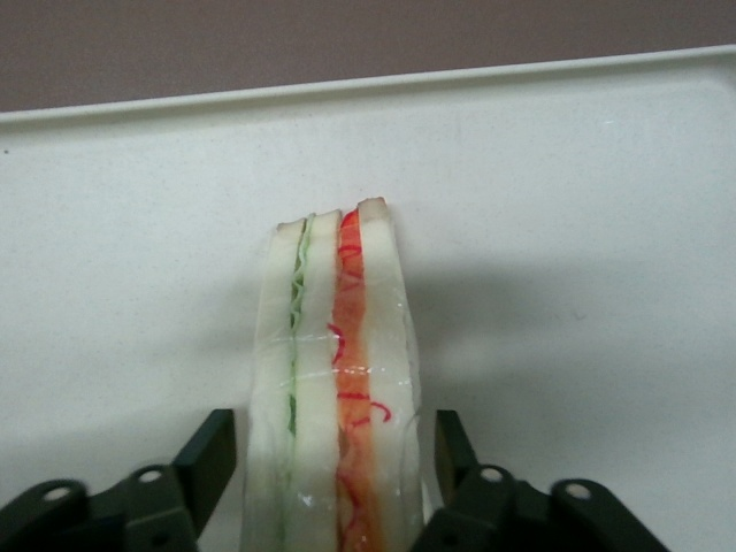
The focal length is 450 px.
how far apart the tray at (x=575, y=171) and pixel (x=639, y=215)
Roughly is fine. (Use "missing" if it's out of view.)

4 cm or so.

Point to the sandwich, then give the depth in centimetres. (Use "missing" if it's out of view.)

(x=334, y=380), 12 cm

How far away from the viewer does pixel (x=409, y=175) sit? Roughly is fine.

About 19 cm.

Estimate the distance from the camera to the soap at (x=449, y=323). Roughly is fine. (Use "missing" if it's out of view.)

missing

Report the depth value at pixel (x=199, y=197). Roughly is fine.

Maybe 18 cm.

